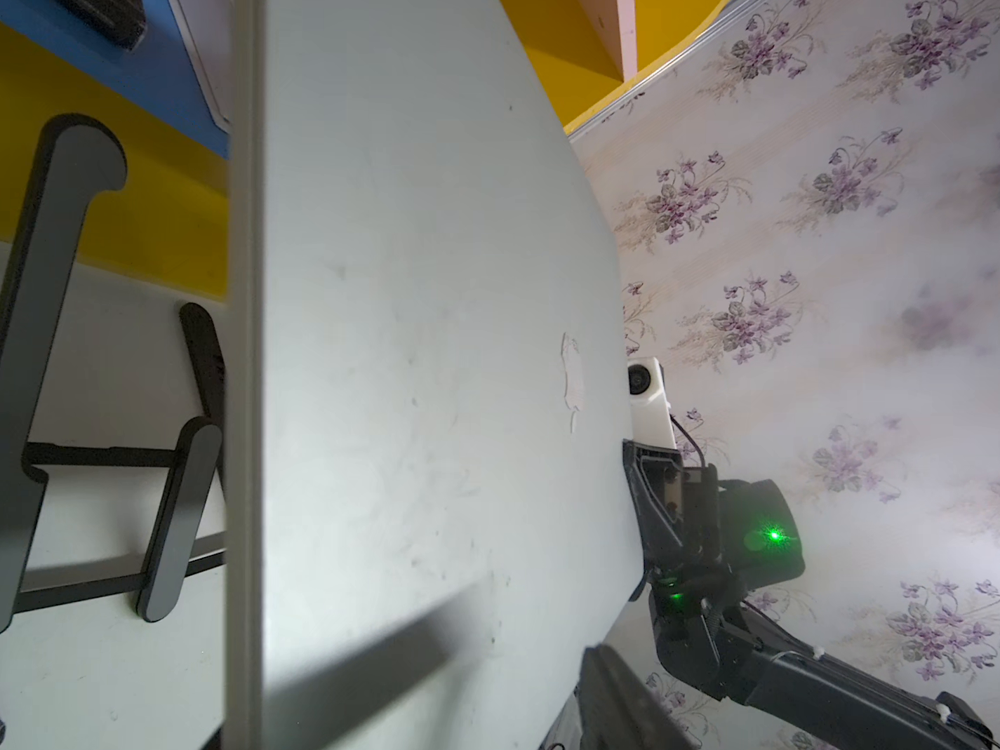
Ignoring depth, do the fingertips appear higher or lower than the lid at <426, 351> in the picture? lower
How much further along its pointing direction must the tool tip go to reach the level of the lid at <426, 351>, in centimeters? 1.9
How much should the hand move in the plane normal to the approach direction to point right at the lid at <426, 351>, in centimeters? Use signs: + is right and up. (-0.5, 5.6)
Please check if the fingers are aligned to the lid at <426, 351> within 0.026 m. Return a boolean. false
